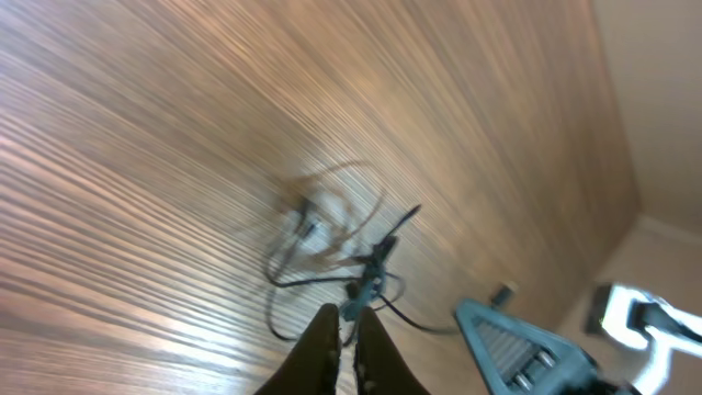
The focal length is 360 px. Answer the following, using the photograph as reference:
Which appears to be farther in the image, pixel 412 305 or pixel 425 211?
pixel 412 305

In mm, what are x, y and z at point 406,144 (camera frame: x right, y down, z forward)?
(62, -62, 405)

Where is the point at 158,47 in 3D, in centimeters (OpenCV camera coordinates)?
(-14.1, -11.0, 25.7)

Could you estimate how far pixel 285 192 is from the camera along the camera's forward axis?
35.1cm

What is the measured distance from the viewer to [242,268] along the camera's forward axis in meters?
0.357

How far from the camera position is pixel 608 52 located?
527 mm

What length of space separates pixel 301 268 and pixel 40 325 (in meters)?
0.225

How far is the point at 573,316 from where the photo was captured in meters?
0.832

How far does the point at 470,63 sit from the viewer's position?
410 mm

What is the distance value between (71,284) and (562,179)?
0.672 m

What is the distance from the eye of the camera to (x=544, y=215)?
615mm

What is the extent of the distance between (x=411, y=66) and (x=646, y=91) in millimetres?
431

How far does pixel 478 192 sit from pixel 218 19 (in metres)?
0.387

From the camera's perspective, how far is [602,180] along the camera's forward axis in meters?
0.677

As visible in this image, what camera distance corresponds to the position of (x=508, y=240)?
0.585m

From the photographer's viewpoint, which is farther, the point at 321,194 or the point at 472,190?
the point at 472,190

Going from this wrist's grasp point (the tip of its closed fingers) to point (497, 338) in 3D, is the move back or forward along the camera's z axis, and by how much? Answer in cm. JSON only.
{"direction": "forward", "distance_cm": 15.2}

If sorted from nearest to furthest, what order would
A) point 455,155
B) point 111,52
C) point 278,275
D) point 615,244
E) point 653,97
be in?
point 111,52, point 278,275, point 455,155, point 653,97, point 615,244

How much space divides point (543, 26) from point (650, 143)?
364 mm

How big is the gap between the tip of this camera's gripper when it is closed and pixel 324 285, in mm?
332

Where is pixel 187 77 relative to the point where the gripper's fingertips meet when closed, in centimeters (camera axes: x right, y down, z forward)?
(-12.6, -12.7, 17.8)

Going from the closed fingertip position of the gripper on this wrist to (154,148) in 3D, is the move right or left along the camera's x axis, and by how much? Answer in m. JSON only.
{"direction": "left", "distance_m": 0.155}

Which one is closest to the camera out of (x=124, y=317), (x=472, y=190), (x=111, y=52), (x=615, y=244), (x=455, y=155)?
(x=111, y=52)

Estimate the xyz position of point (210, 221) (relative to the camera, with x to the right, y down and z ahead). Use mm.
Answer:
(-129, 20, 323)

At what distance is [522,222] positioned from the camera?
587 millimetres

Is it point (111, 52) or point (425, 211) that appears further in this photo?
point (425, 211)

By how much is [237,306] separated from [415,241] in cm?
23.4
